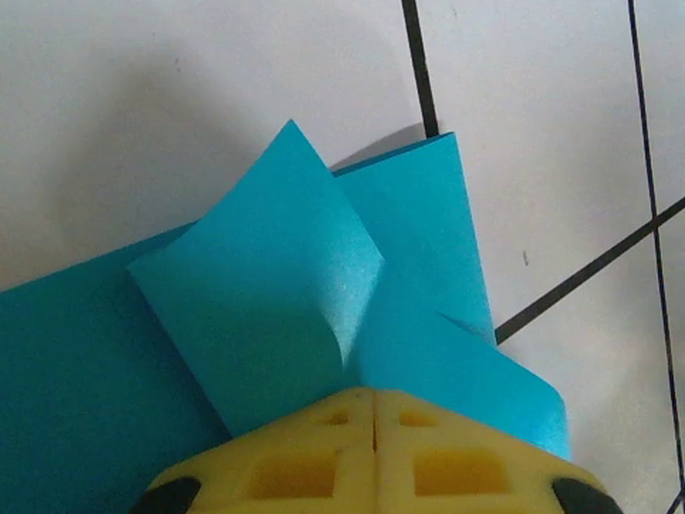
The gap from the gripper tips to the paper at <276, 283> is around 3.1cm.
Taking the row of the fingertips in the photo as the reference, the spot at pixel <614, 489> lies below it.
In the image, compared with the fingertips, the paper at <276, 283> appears higher.
